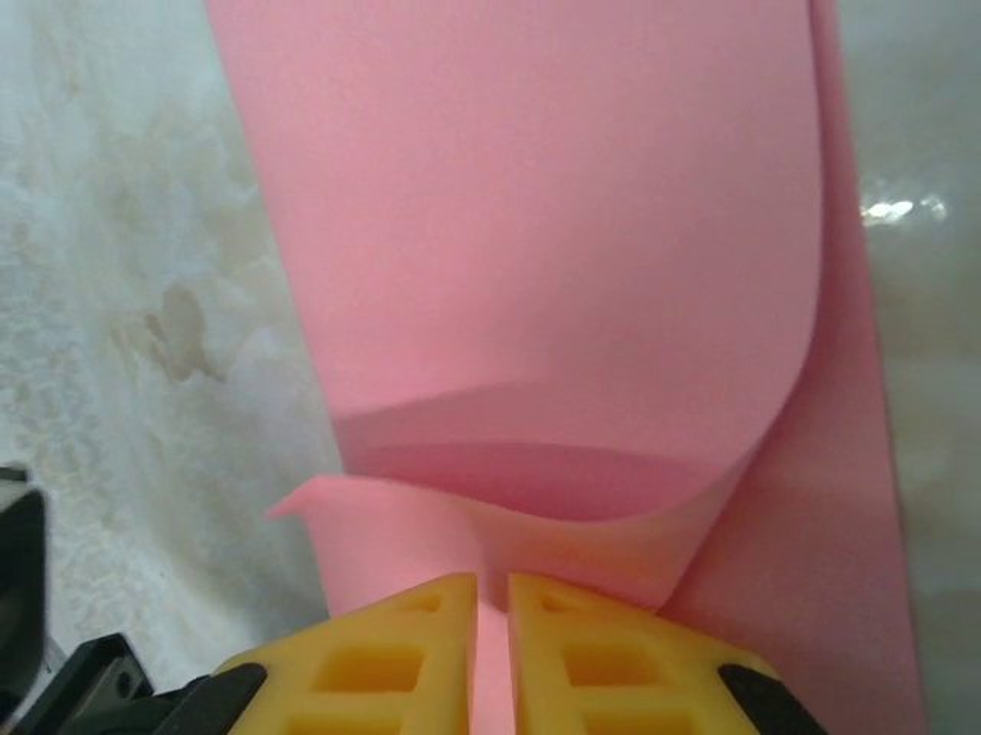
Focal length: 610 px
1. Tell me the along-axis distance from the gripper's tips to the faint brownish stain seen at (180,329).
Around 8.4 cm.
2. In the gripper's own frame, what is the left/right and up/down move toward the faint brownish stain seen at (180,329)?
Left by 8.5 cm, up by 1.2 cm.
